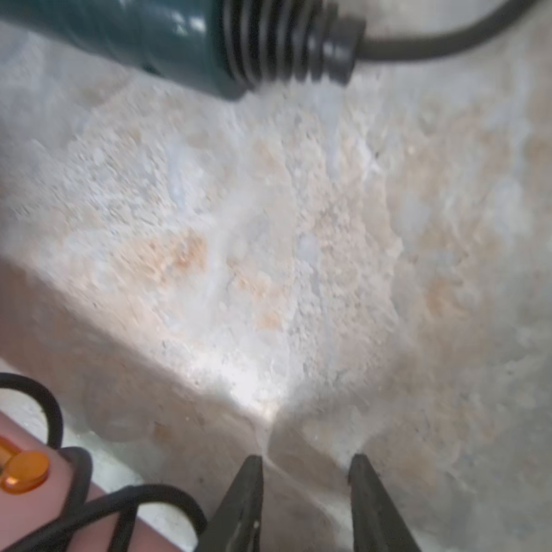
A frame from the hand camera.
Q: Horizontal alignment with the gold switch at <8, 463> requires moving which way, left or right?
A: Left.
